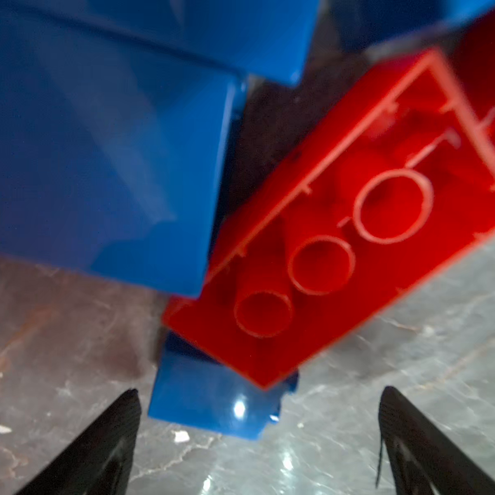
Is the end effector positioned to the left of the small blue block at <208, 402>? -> no
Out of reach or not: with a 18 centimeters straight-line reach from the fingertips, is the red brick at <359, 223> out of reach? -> no
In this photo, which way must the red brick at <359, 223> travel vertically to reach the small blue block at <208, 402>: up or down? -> down
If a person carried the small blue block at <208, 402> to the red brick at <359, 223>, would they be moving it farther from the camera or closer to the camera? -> closer
